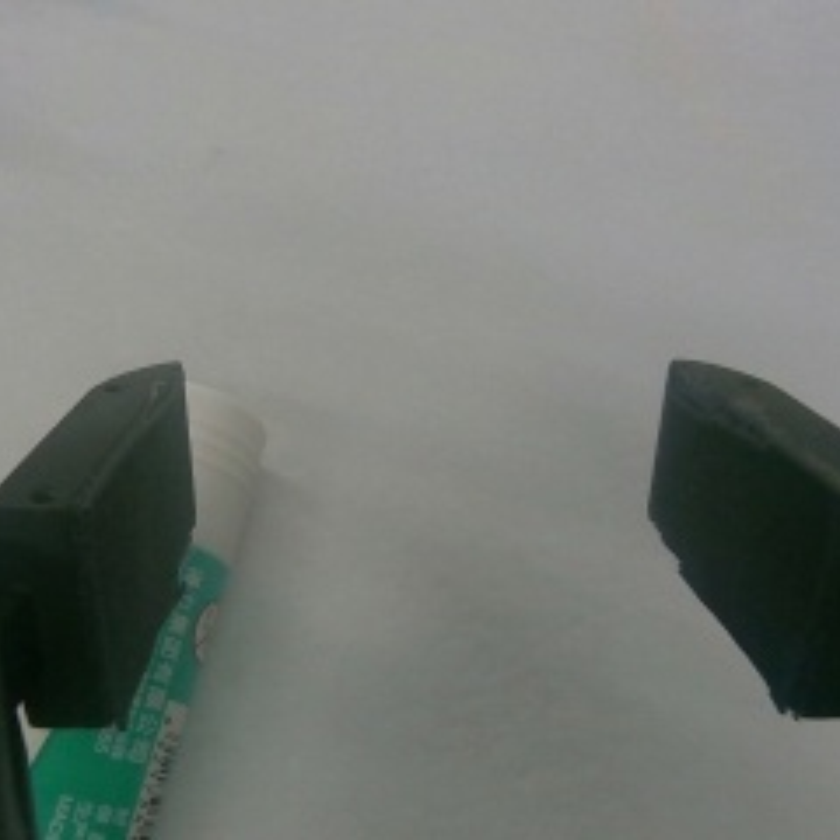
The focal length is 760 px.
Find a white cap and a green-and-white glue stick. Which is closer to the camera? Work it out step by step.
White cap: at (229, 435), depth ≈ 12.7 cm
Green-and-white glue stick: at (99, 768), depth ≈ 10.3 cm
Compare the depths: 10.3 < 12.7
Answer: green-and-white glue stick
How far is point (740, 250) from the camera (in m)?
0.18
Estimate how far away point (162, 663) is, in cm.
11.0
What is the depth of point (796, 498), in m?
0.07
